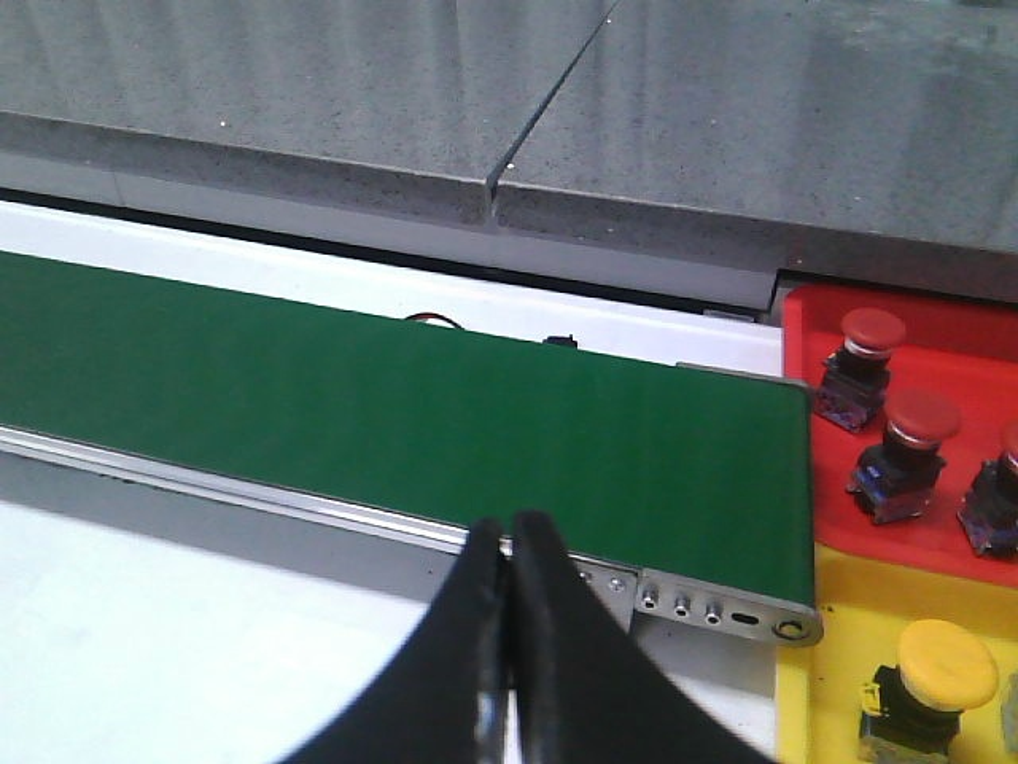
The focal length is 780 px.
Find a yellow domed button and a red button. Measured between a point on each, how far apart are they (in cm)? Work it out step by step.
Yellow domed button: at (948, 669), depth ~ 31.4 cm
Red button: at (924, 414), depth ~ 42.4 cm
Offset across the image ~ 10.6 cm
Depth offset = 42.4 - 31.4 = 11.0 cm
Straight-line distance = sqrt(offset across the image**2 + depth offset**2) = sqrt(10.6**2 + 11.0**2) = 15.3 cm
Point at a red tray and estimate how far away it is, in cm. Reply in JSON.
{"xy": [959, 350], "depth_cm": 57.9}
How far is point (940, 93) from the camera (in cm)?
73.8
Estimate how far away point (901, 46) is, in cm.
83.9
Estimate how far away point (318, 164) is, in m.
0.631
